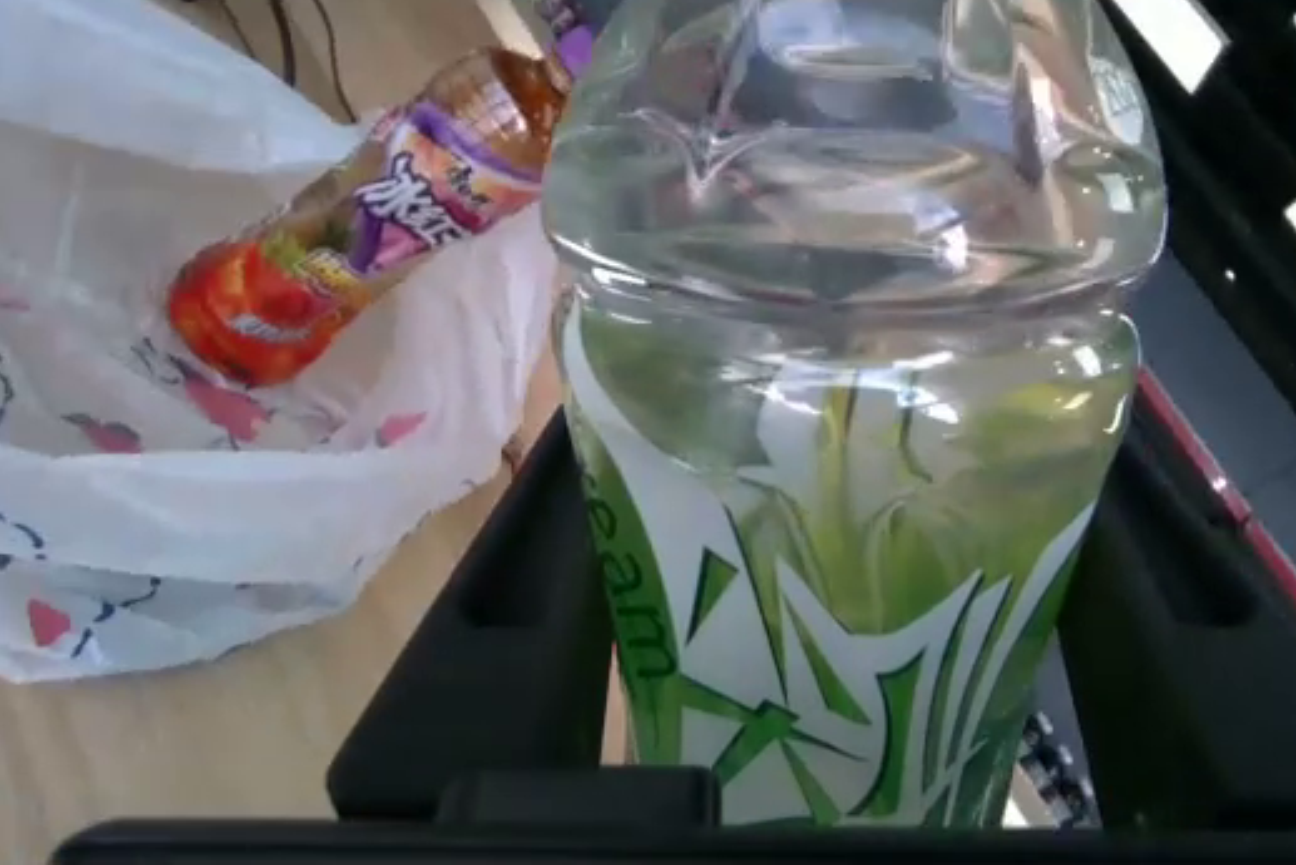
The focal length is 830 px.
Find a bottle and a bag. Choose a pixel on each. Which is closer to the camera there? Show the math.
Bottle: at (439, 174), depth ~ 32.6 cm
Bag: at (196, 505), depth ~ 23.1 cm
Depths: 23.1 < 32.6
Answer: bag
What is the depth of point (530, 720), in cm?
7.1
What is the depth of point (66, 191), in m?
0.322
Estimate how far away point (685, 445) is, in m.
0.077
